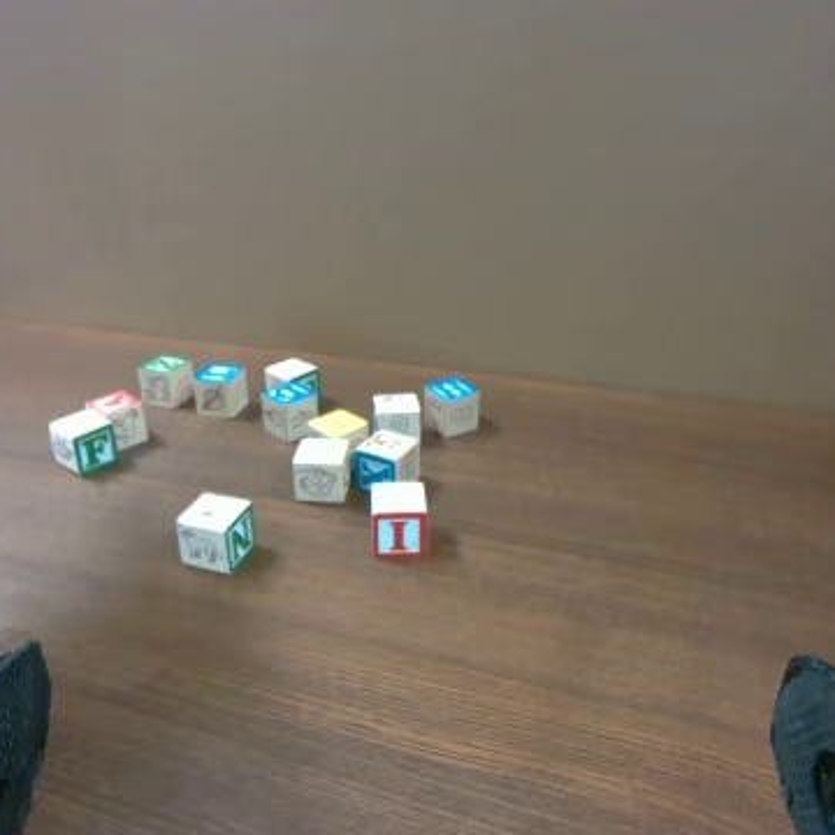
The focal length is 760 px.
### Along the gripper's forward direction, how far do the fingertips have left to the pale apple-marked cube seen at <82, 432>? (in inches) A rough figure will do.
14 inches

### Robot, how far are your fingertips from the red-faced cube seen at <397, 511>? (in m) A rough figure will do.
0.31 meters

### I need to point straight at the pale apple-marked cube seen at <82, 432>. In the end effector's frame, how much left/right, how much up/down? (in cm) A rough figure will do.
22 centimeters to the left / 14 centimeters down

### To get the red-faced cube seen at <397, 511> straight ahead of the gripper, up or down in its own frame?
down

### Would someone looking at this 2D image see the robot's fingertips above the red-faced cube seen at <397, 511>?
no

